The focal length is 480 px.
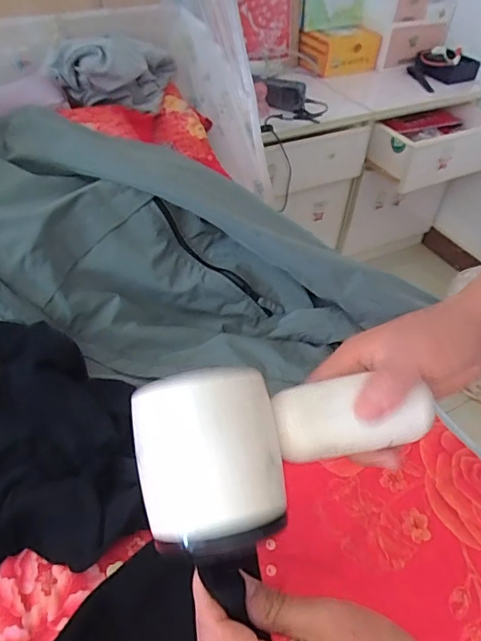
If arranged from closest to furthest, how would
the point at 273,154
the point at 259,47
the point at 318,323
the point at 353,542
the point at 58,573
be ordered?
1. the point at 58,573
2. the point at 353,542
3. the point at 318,323
4. the point at 273,154
5. the point at 259,47

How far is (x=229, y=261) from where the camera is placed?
2.050 feet

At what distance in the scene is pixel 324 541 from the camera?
45.9cm

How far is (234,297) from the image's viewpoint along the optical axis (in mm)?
613

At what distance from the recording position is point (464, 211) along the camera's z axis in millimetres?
1533

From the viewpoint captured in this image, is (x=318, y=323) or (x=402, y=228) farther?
(x=402, y=228)

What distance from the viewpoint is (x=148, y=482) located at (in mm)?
219

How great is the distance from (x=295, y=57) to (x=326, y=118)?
1.268 ft

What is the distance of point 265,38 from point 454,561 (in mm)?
1368

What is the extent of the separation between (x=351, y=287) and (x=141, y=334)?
261 mm

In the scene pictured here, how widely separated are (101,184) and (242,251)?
7.48 inches

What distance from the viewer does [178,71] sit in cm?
94.2

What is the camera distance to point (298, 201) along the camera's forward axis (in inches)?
48.25

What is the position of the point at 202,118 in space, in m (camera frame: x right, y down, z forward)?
(-0.073, -0.392, 0.932)

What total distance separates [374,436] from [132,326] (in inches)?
15.54

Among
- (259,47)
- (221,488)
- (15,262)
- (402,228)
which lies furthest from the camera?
(402,228)

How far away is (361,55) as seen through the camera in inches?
55.12

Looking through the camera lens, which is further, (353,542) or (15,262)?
(15,262)

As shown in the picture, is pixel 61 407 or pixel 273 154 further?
pixel 273 154

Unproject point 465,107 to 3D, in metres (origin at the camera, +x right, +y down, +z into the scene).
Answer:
(0.645, -0.612, 1.375)

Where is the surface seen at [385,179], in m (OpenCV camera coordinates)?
(0.413, -0.403, 1.369)

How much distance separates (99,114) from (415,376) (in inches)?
28.15

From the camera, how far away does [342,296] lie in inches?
23.15
